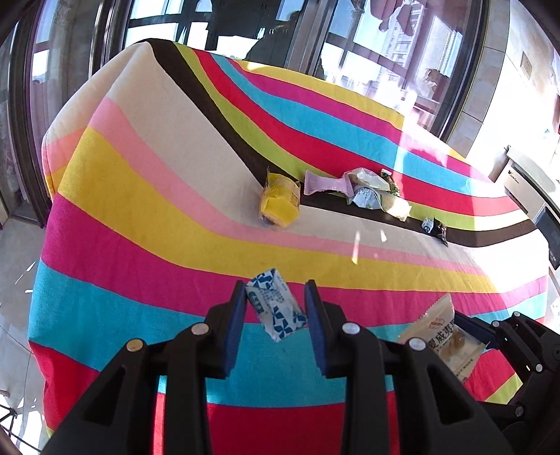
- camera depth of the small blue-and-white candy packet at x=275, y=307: 110 millimeters
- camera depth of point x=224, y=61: 277 millimeters
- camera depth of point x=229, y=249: 208 millimeters
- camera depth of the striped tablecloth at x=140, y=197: 142 millimeters
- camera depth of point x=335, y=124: 386 millimeters
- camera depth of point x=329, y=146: 379 millimeters
